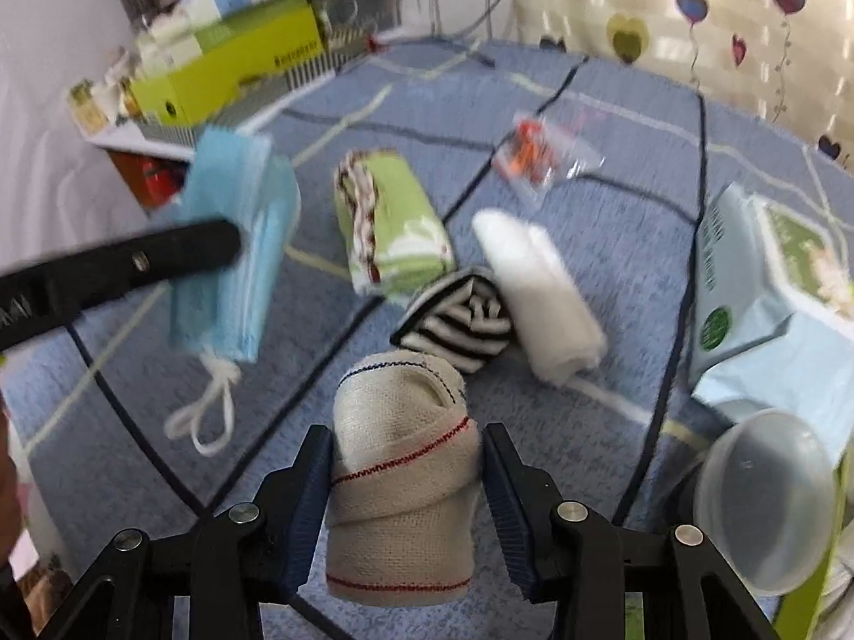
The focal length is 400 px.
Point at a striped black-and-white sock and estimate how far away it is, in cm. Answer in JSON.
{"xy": [461, 321], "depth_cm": 17.4}
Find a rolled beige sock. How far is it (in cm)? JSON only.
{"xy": [405, 475], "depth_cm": 10.1}
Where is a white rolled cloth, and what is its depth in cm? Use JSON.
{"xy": [540, 295], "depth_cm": 18.4}
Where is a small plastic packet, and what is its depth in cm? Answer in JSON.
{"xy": [536, 151], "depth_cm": 24.9}
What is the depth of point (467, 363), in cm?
17.5
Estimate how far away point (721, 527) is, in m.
0.087
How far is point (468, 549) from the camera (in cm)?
10.4
